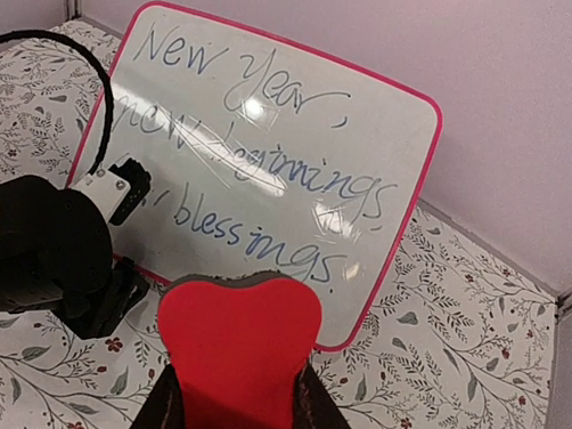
Query: If the centre marker had to be moved to sit on the floral table cover near column 442, row 374, should the marker go left or right?
Result: Right
Query: If x were measured leftward from the right edge, which of the floral table cover near column 442, row 374 and the image centre would have the higher x, the object or the centre?
Result: The centre
